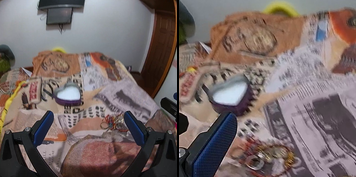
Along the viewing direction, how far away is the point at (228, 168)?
0.231 m

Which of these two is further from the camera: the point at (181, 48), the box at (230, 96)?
the point at (181, 48)

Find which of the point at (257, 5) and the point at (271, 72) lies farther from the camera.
the point at (257, 5)

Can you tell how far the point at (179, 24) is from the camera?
1.649 m

